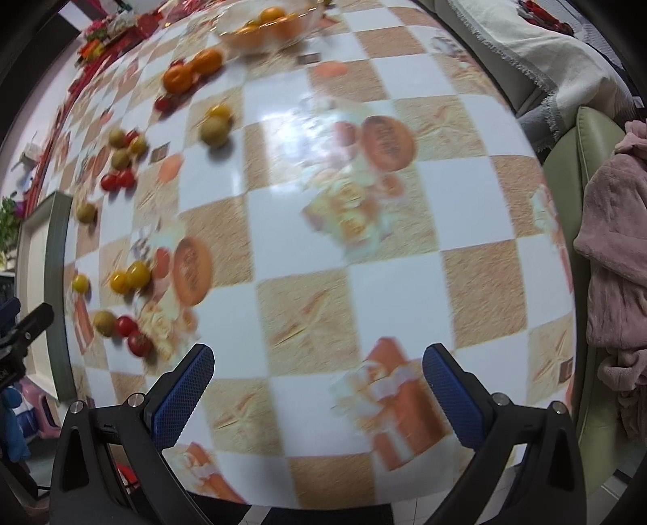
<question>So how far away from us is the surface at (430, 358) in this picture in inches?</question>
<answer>3.9</answer>
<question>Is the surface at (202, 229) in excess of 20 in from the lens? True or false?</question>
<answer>false</answer>
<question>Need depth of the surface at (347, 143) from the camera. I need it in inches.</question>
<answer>7.3</answer>
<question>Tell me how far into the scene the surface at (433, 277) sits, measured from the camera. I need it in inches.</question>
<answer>6.5</answer>
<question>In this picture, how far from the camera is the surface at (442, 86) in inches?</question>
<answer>6.9</answer>
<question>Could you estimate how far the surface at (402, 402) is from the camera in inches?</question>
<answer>6.2</answer>
